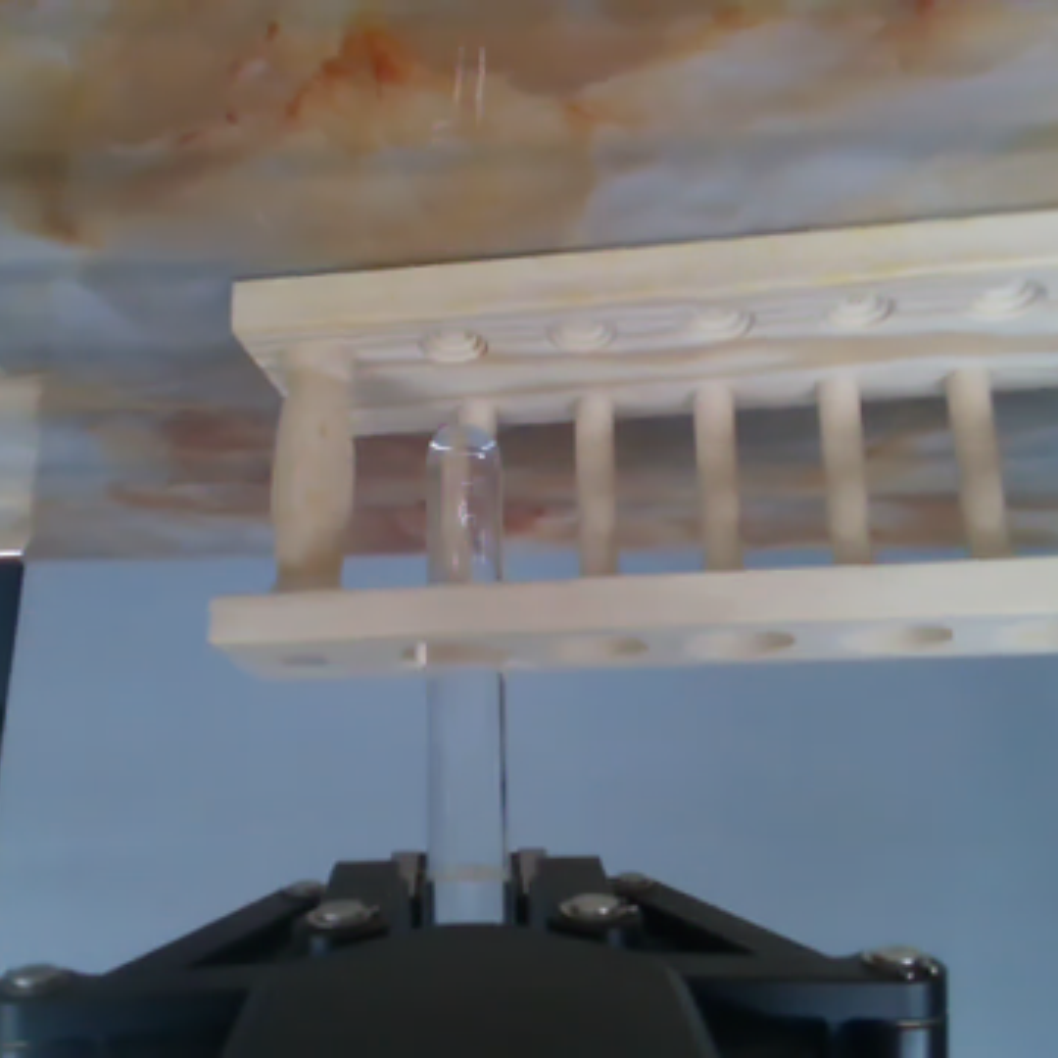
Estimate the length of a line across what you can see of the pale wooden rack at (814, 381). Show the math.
Real span ≈ 8.3 cm
Edges: (809, 233), (825, 656)
Span in the image = sqrt((825 - 809)^2 + (656 - 233)^2) = 423 px
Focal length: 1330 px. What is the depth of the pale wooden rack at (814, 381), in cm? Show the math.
Depth = focal length * real span / span in the image = 1330 * 8.3 / 423 = 26.1 cm
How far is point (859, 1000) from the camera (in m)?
0.118
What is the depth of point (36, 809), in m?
0.607
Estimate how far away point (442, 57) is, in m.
0.215
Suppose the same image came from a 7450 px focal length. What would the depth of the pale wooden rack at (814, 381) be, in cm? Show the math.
Depth = focal length * real span / span in the image = 7450 * 8.3 / 423 = 146.2 cm
